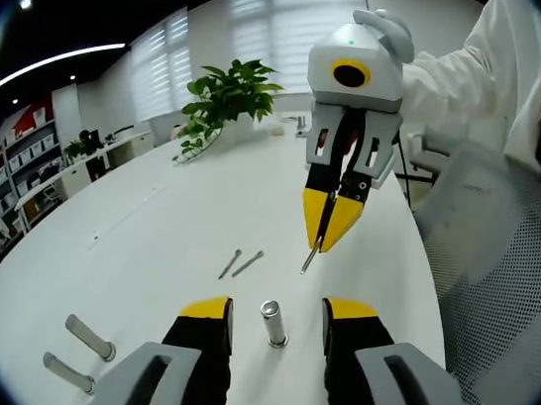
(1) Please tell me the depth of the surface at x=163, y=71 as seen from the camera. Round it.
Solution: approximately 2.5 m
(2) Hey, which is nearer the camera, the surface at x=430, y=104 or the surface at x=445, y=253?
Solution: the surface at x=430, y=104
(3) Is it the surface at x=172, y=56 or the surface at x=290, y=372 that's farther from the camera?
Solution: the surface at x=172, y=56
